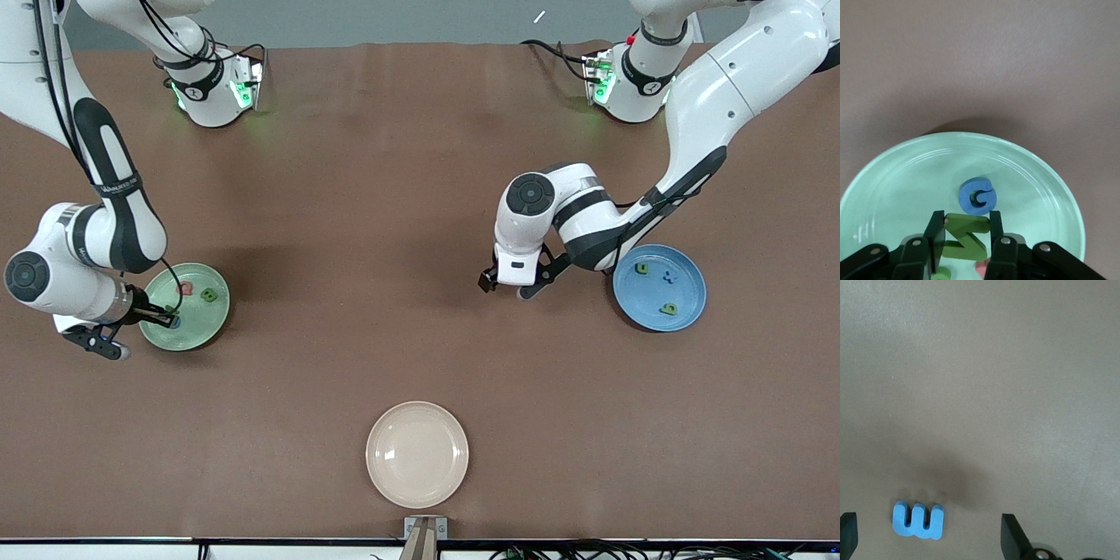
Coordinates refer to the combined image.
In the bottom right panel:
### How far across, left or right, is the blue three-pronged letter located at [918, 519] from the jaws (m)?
Left 0.008 m

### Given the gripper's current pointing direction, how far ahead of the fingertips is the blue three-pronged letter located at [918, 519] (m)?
About 0.010 m

